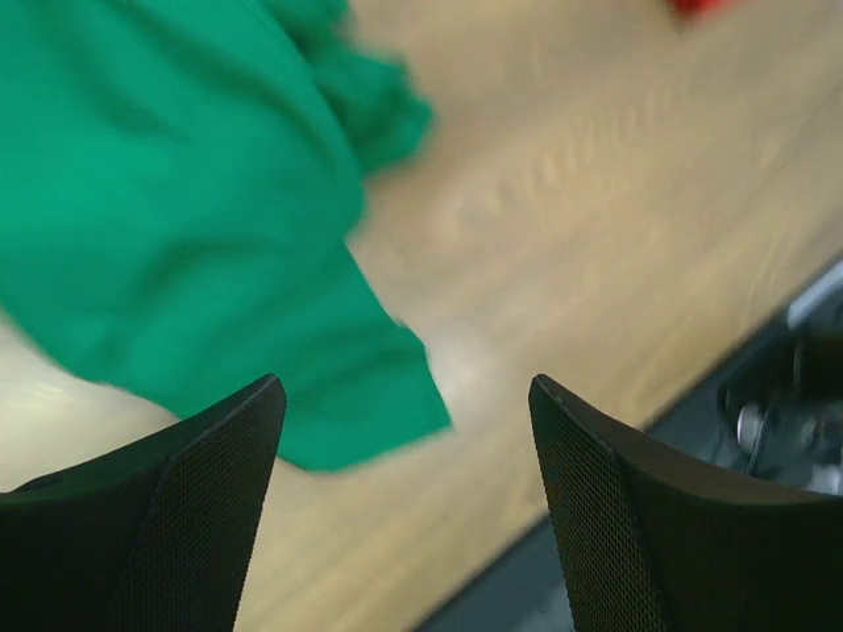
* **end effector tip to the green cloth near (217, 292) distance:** 12.8 centimetres.
